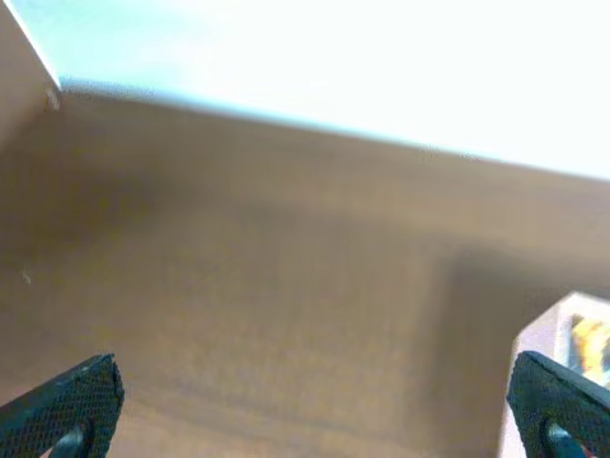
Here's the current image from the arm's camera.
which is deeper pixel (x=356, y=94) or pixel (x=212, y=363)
pixel (x=356, y=94)
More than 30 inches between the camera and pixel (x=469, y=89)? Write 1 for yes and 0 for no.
0
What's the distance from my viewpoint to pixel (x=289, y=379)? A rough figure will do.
17 inches
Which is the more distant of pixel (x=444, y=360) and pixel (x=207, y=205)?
pixel (x=207, y=205)
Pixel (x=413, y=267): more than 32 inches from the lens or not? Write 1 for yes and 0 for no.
0
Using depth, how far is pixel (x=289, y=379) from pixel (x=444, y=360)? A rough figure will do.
6 inches
